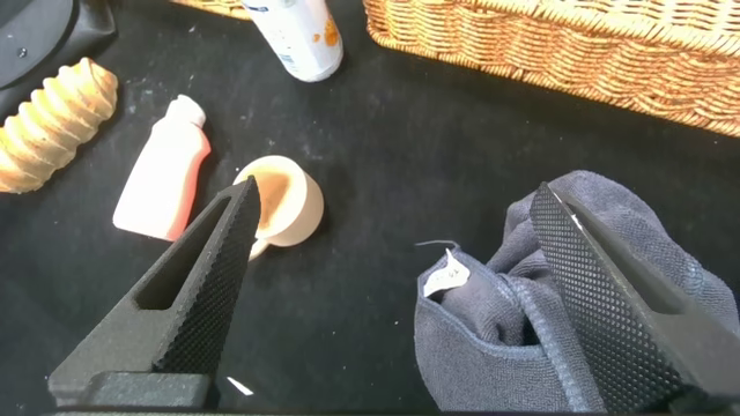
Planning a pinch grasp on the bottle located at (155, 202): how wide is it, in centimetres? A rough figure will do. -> 5
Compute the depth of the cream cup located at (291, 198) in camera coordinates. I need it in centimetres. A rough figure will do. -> 24
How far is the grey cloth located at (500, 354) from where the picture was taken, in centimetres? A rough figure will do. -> 17
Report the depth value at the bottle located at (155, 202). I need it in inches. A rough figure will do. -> 11
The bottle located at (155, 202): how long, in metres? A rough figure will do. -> 0.11
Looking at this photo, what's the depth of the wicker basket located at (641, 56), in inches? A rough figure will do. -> 8
